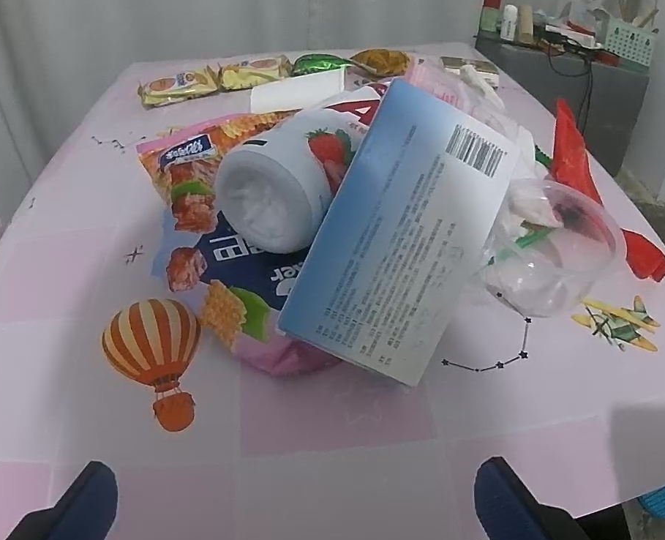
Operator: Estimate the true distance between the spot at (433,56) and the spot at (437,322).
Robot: 61.3 cm
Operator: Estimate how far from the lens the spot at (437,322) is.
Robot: 20.2 cm
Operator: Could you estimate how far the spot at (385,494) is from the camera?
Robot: 18.1 cm
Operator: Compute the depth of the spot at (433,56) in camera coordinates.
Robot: 67.0 cm
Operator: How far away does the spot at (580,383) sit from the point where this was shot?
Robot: 22.2 cm
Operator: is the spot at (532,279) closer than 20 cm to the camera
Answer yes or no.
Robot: no
